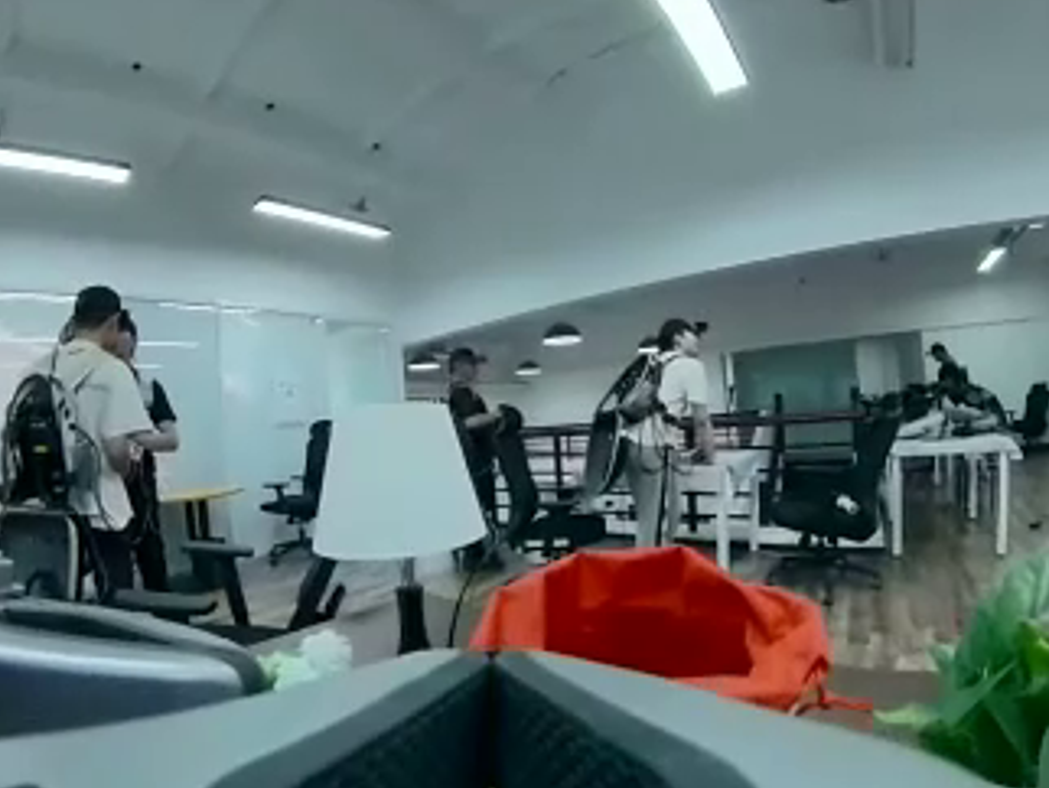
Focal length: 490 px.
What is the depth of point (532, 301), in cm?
470.3
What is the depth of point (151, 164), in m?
3.576
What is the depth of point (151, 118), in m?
3.028
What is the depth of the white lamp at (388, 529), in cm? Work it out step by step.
Real size ≈ 20.1 cm
Opposite edges: (314, 529), (483, 529)
Size in pixels = 483 - 314 = 169 px
Depth = focal length * real size / size in pixels = 490 * 20.1 / 169 = 58.3 cm
